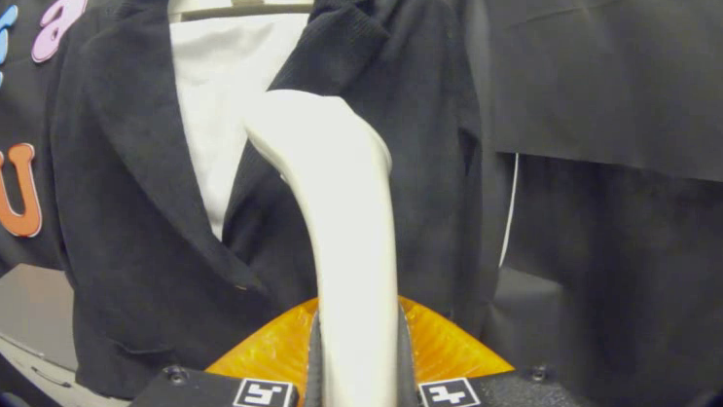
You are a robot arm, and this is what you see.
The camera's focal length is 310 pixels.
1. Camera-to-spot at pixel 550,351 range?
68.5 cm
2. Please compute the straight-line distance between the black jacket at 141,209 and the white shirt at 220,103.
10.8 cm
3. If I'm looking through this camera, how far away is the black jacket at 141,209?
18.5 cm
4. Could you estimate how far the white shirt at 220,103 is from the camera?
20.4 cm
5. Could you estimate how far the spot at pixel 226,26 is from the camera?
19.3 cm
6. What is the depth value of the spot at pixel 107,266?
17.8 cm
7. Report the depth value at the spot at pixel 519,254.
81.4 cm
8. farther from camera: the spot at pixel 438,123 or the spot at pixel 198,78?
the spot at pixel 438,123
